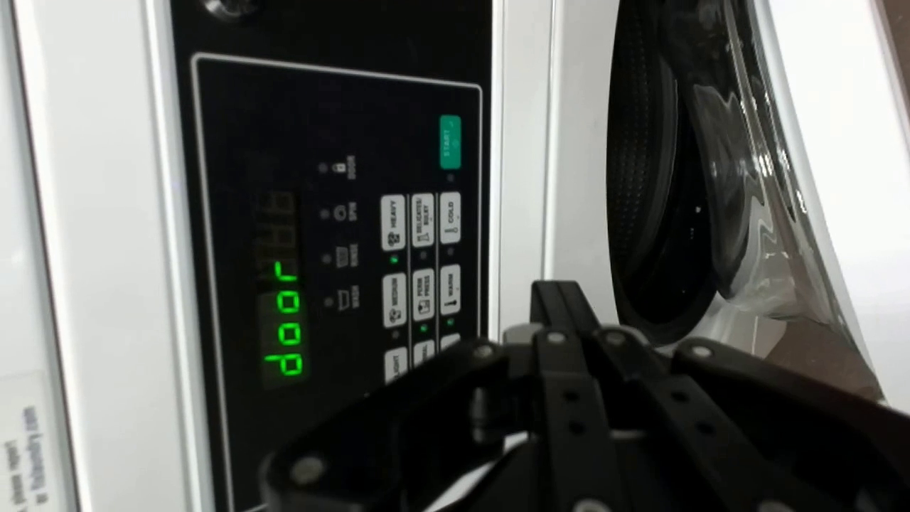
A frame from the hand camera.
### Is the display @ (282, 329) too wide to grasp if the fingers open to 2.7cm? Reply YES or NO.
NO.

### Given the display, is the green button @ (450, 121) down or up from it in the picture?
Up.

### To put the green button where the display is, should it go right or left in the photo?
Left.

